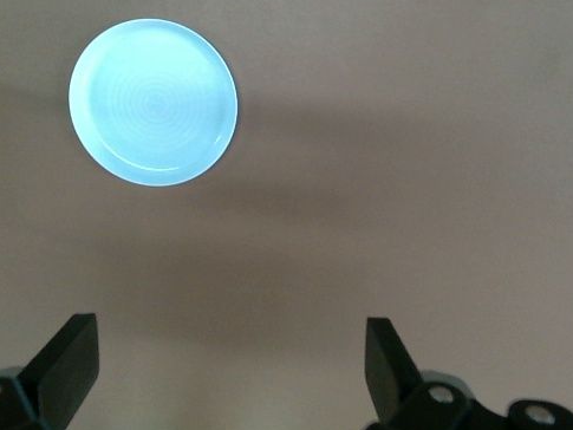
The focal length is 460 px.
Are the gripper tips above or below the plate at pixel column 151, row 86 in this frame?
Below.
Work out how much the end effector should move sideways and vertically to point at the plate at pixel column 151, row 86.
Left by 0.114 m, up by 0.103 m.
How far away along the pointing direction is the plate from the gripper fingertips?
0.363 m.
